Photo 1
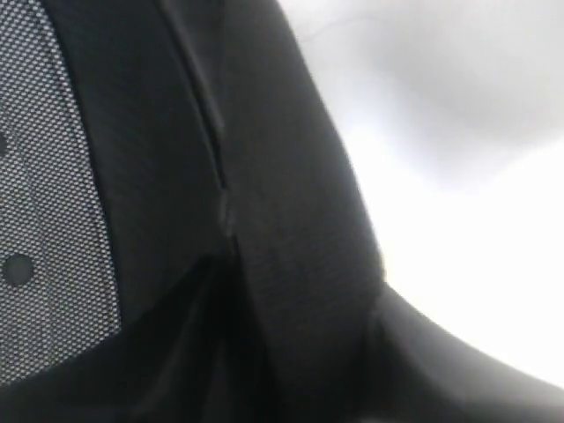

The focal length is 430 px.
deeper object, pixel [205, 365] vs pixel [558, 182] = Pixel [558, 182]
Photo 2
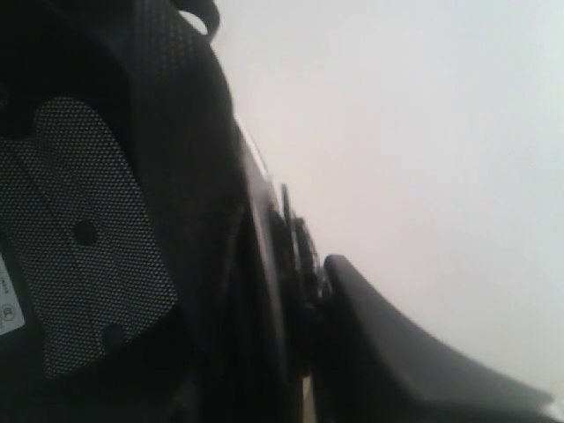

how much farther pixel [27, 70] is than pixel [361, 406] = 3 inches
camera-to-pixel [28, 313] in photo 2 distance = 6 inches
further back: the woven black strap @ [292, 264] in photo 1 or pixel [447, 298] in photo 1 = Pixel [447, 298] in photo 1
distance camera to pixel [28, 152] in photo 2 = 6 inches
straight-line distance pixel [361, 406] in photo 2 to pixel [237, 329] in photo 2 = 1 inch
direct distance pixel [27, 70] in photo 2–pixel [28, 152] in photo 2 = 1 inch
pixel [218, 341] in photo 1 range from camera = 4 inches
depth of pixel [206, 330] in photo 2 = 3 inches
